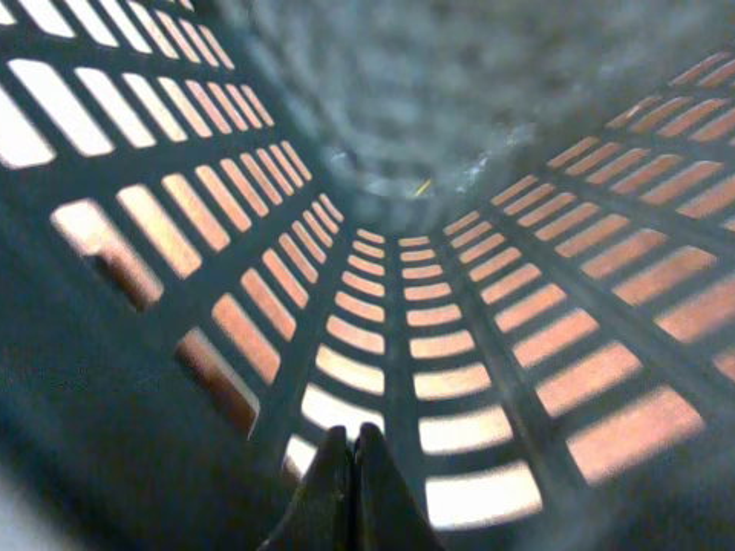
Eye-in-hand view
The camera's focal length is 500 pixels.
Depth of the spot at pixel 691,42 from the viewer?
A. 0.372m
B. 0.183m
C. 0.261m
C
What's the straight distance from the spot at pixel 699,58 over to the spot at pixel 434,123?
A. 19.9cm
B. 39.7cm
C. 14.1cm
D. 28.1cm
C
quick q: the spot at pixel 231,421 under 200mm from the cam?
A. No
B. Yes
B
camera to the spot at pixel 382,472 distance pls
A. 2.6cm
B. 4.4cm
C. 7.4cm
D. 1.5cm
C
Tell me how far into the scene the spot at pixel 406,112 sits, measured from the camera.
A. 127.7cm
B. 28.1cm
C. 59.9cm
B
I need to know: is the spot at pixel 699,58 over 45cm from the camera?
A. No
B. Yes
A
